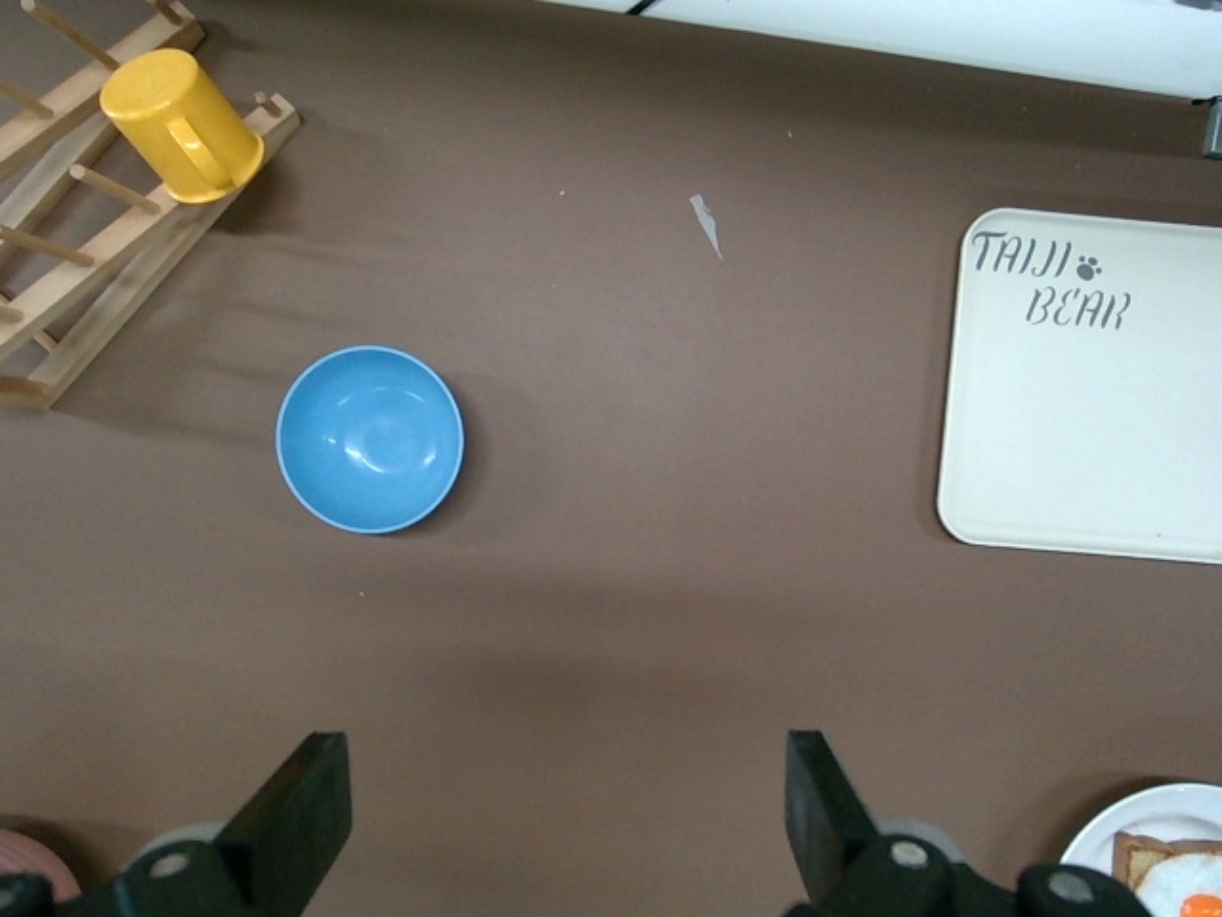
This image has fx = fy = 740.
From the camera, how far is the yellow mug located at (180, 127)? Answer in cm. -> 46.4 centimetres.
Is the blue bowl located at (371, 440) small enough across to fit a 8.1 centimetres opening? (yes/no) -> No.
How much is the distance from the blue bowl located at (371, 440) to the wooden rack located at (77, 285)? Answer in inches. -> 8.7 inches.
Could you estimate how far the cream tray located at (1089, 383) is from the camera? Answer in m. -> 0.584 metres.
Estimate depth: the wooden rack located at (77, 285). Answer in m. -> 0.509 metres.
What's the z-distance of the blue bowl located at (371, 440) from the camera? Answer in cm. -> 56.7 centimetres.
